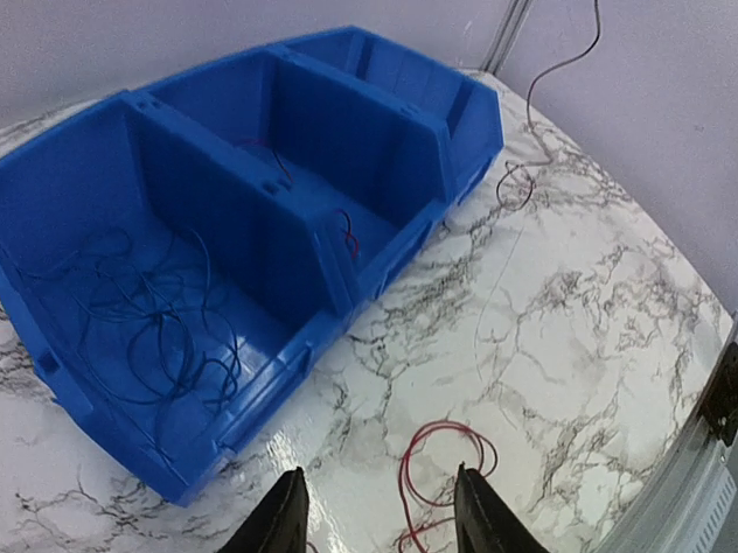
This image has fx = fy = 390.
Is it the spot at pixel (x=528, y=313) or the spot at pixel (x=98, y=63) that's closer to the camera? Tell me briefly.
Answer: The spot at pixel (x=528, y=313) is closest.
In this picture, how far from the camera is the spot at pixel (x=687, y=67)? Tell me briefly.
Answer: It's roughly 17.7 in from the lens.
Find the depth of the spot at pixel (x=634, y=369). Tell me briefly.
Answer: Roughly 13.3 in from the viewpoint.
